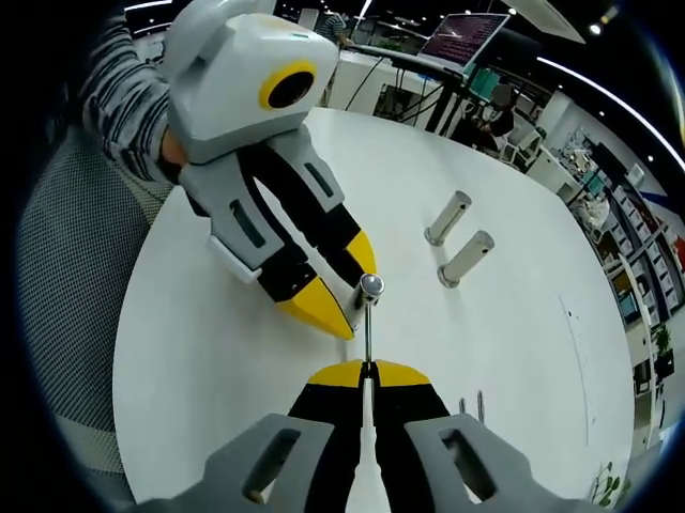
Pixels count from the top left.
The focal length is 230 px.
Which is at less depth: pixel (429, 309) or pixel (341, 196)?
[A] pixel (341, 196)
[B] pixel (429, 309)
A
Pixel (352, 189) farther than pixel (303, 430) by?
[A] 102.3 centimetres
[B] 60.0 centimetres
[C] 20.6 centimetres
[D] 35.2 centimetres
C
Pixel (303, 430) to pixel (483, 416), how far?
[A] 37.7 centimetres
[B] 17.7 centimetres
B
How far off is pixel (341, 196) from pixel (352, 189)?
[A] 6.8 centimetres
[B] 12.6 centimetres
B
